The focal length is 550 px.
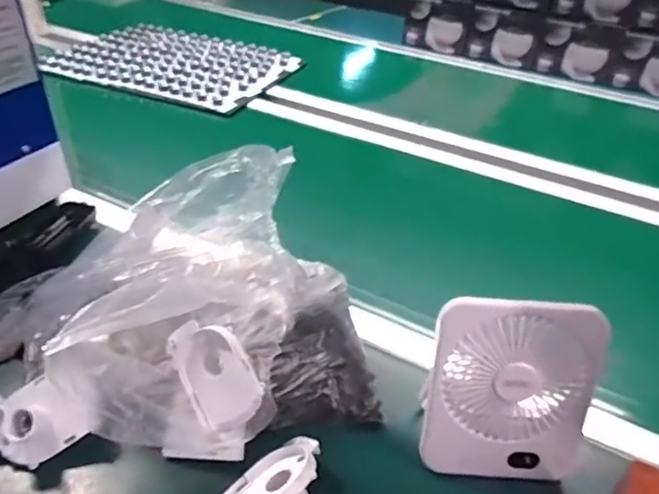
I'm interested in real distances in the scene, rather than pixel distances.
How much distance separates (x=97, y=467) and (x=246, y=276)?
207 mm

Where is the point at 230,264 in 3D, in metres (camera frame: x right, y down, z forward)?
(-0.093, 0.017, 0.515)

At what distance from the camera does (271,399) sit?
0.476 meters

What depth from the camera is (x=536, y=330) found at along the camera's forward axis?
42.8 cm

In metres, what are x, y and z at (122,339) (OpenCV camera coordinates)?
(-0.191, 0.086, 0.505)

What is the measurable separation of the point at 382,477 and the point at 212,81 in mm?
893

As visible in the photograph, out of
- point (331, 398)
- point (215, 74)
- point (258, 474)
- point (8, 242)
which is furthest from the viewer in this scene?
point (215, 74)

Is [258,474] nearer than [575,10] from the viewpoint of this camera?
Yes

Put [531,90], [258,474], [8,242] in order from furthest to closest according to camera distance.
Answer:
[531,90], [8,242], [258,474]

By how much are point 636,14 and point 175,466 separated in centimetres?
125.7

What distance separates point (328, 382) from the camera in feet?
1.655

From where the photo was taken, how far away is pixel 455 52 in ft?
4.521

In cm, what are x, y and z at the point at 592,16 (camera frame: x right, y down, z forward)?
(57.8, -50.6, 120.3)

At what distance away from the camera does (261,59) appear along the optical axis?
1239 mm

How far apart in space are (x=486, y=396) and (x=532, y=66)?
3.587 ft

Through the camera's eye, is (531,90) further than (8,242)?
Yes

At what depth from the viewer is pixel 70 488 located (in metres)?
0.459

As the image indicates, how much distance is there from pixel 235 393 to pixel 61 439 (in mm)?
150

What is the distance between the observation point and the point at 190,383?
0.485 metres

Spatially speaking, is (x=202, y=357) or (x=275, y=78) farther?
(x=275, y=78)

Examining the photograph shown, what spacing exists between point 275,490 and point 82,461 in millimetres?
177

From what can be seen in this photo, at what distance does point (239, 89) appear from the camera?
1108mm

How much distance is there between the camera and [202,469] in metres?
0.480
